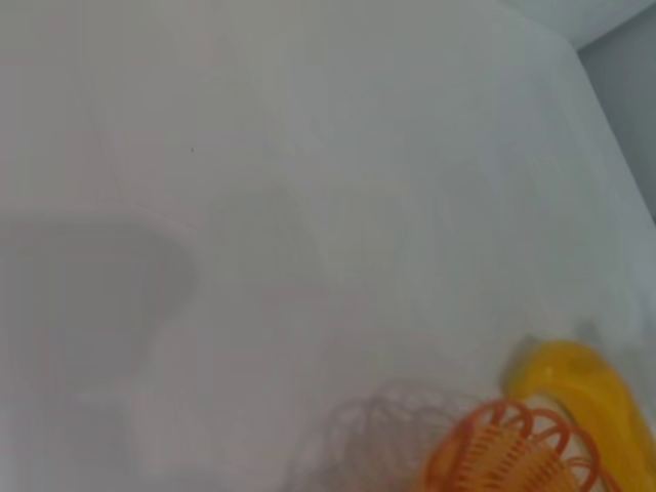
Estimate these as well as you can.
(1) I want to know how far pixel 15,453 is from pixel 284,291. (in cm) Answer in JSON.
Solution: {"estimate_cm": 12.2}
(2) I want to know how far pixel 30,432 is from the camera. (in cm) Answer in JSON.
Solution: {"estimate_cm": 17.4}
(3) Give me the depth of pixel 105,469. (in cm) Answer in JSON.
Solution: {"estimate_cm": 18.4}
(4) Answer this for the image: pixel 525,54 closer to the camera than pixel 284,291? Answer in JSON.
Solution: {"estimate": false}
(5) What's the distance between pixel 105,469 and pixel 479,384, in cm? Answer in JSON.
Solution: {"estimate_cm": 21.8}
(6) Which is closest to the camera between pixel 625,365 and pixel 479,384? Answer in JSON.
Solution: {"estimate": "pixel 479,384"}
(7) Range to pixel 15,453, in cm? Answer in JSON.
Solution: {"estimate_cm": 16.9}
